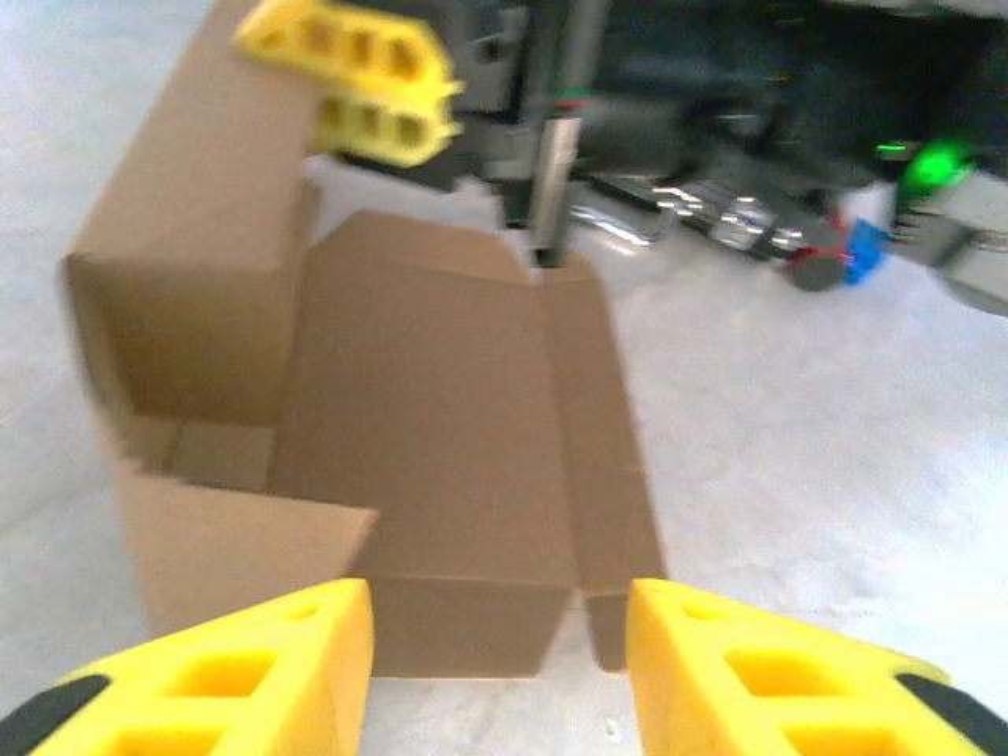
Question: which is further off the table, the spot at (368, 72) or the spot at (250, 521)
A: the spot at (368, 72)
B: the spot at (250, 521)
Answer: A: the spot at (368, 72)

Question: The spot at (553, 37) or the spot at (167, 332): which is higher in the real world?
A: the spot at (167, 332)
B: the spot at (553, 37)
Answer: B: the spot at (553, 37)

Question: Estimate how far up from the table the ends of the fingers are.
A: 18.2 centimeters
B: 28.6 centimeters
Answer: A: 18.2 centimeters

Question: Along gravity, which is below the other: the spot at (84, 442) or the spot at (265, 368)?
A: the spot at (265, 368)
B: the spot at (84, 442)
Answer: B: the spot at (84, 442)

